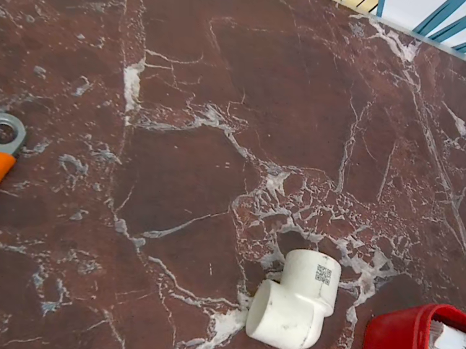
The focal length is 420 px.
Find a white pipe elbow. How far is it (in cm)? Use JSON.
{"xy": [291, 307], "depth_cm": 24.6}
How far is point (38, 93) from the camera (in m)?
0.258
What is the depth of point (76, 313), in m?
0.224
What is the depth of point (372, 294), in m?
0.320
